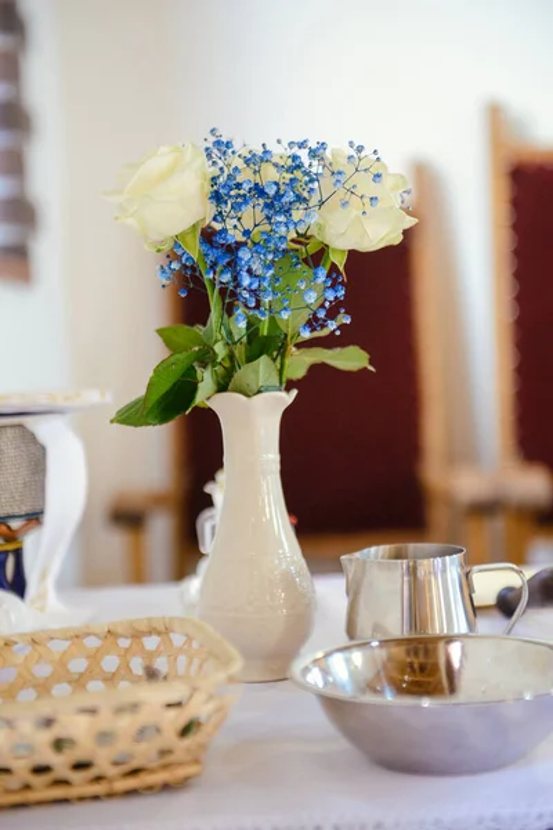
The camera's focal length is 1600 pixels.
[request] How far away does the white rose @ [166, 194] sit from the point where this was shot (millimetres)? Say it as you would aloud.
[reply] one thousand ninety-five millimetres
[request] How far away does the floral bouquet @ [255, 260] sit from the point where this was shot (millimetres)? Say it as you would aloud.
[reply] one thousand one hundred twenty-one millimetres
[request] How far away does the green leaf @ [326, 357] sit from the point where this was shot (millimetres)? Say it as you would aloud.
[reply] one thousand one hundred eighty-seven millimetres
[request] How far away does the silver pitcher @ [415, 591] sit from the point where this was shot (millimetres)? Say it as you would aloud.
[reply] one thousand one hundred twenty-two millimetres
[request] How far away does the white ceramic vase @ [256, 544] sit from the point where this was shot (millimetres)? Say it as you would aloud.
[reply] one thousand one hundred sixty-six millimetres
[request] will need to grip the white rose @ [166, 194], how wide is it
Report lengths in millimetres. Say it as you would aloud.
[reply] seventy-one millimetres
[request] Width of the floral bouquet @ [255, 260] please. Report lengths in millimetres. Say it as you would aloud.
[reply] two hundred thirteen millimetres
